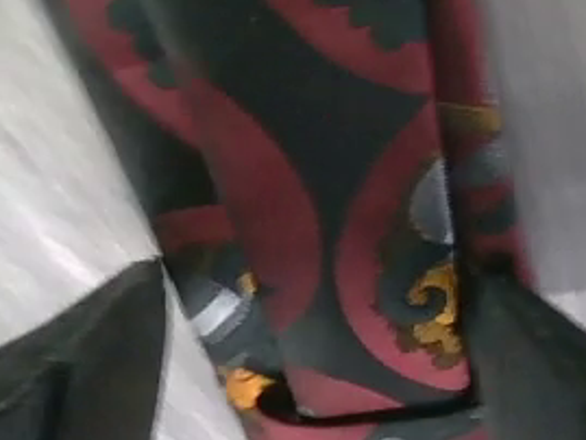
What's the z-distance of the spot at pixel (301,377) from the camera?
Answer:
Looks like 150 mm.
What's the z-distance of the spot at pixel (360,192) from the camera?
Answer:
Looks like 121 mm.
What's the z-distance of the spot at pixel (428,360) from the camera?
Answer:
Looks like 144 mm.
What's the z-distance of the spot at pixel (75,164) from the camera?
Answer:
Looks like 145 mm.
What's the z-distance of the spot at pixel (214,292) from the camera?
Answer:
Looks like 144 mm.
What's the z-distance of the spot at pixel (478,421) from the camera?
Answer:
Looks like 155 mm.
